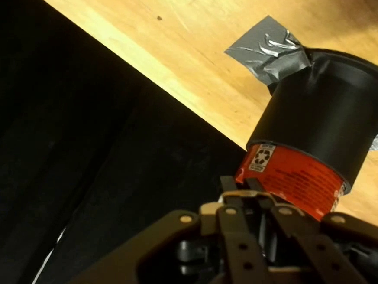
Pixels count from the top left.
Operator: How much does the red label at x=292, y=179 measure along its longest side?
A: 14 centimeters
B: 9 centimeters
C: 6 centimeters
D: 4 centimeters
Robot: C
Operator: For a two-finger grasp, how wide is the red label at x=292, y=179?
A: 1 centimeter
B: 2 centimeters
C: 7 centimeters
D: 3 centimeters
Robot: D
